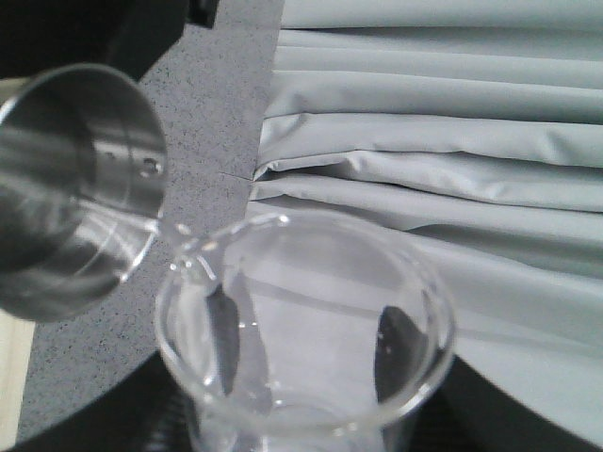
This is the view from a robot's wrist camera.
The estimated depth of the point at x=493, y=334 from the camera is 57.4 centimeters.
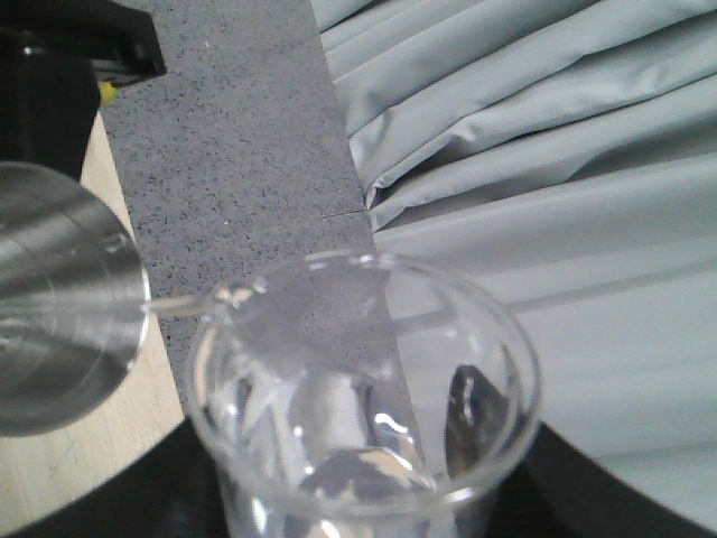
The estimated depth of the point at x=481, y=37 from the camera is 54.1 centimeters.
